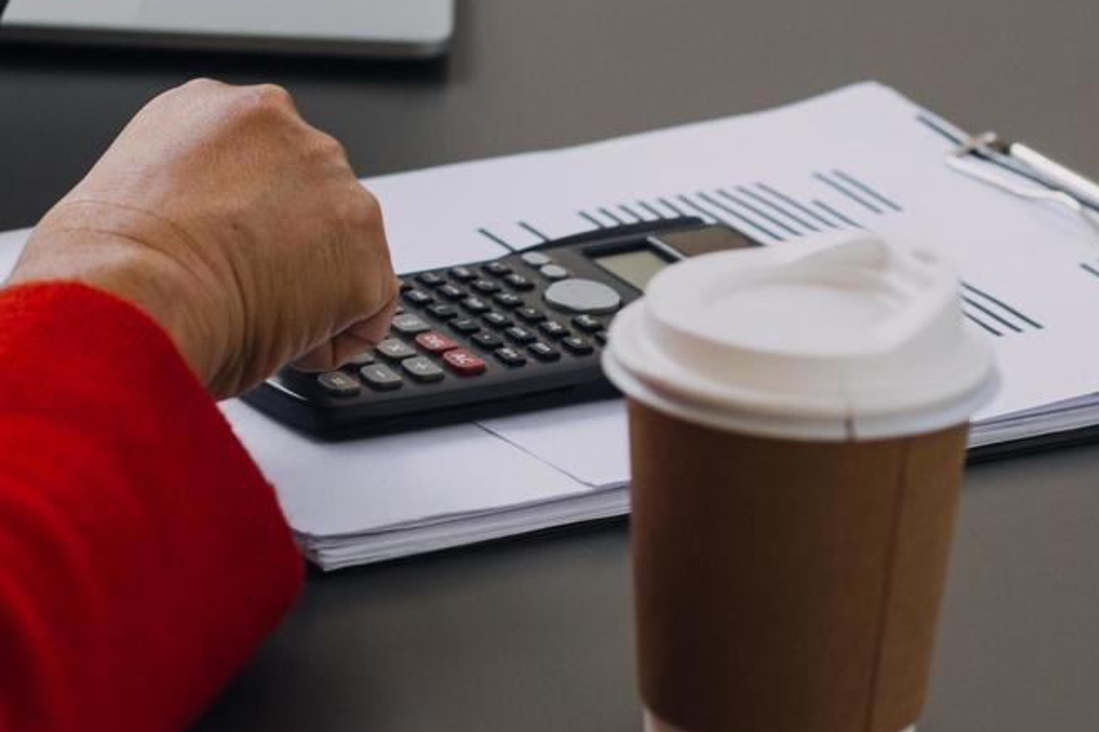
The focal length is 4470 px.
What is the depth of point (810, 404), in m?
0.897
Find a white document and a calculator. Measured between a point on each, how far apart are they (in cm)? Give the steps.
White document: at (758, 189), depth ~ 121.6 cm
Calculator: at (495, 332), depth ~ 109.5 cm
Offset in the image plane ~ 8.5 cm
Depth offset = 121.6 - 109.5 = 12.1 cm
Distance = sqrt(offset in the image plane**2 + depth offset**2) = sqrt(8.5**2 + 12.1**2) = 14.8 cm
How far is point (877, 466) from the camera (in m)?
0.906
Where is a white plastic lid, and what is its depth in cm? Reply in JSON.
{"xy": [806, 342], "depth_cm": 90.5}
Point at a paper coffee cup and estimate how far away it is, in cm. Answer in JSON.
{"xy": [793, 502], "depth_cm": 90.9}
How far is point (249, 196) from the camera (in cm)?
102.2
